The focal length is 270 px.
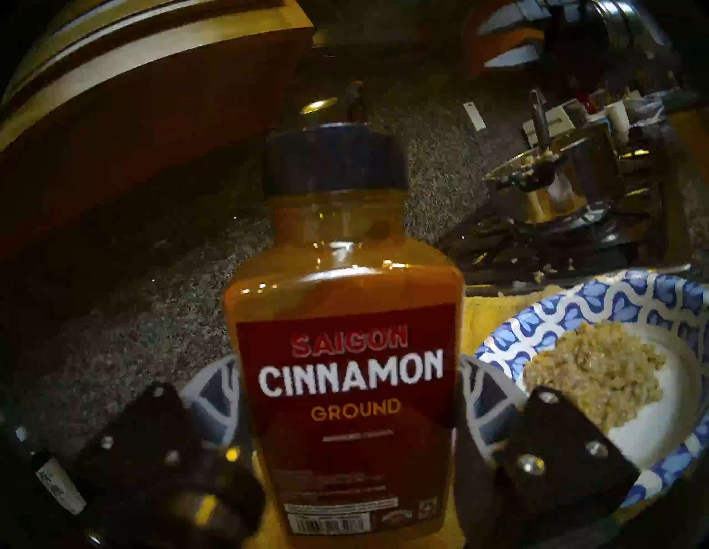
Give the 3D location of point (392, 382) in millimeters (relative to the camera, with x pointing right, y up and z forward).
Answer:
(11, -32, 78)

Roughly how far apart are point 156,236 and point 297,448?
0.528 metres

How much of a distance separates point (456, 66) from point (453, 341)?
48.51 inches

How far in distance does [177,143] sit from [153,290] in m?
0.264

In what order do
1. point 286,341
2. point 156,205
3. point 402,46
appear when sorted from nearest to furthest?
1. point 286,341
2. point 156,205
3. point 402,46

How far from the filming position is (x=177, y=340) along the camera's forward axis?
0.460m

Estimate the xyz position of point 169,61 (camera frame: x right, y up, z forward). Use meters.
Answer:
(-0.214, 0.249, 0.249)

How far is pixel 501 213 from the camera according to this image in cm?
40.5

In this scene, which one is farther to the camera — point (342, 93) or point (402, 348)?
point (342, 93)

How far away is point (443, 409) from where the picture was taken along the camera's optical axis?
0.083m

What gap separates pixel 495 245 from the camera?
0.451 metres

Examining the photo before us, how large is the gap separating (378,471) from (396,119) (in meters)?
0.851

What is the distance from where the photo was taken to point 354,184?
3.07 inches

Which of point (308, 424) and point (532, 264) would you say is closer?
point (308, 424)

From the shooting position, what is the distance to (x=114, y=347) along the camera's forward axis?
40.8 centimetres

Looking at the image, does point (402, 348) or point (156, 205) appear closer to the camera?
point (402, 348)

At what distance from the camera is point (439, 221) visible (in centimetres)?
78.3

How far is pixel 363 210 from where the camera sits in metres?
0.081

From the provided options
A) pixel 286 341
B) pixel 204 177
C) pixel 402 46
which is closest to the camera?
pixel 286 341

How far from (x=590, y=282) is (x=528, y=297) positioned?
10.0 centimetres

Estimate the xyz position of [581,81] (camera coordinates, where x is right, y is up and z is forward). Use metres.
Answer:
(1.541, 1.317, 1.389)

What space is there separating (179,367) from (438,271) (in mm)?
540

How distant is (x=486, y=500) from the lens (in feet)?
0.177
